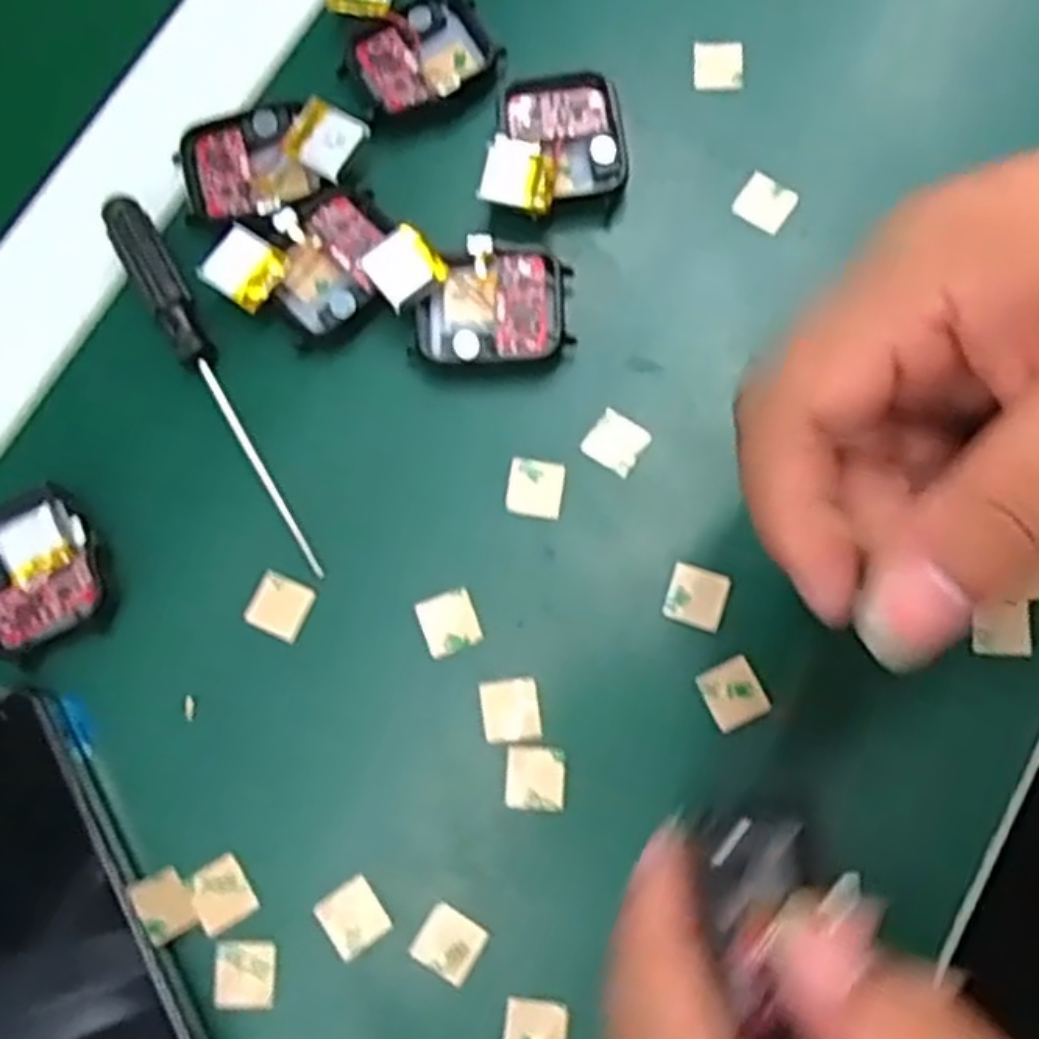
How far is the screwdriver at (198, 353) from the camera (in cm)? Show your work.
Edge pixels: (111, 197), (323, 578)
Actual size parallel to the image plane ≈ 12.8 cm
Size in the image = √((323 - 111)² + (578 - 197)²) = 436 px
Focal length ≈ 1020 px
Depth = focal length · actual size / size in the image = 1020 · 12.8 / 436 = 29.9 cm
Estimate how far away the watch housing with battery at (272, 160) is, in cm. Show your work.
Edge pixels: (185, 188), (368, 127)
Actual size parallel to the image plane ≈ 5.9 cm
Size in the image = √((368 - 185)² + (188 - 127)²) = 193 px
Depth = focal length · actual size / size in the image = 1020 · 5.9 / 193 = 31.2 cm
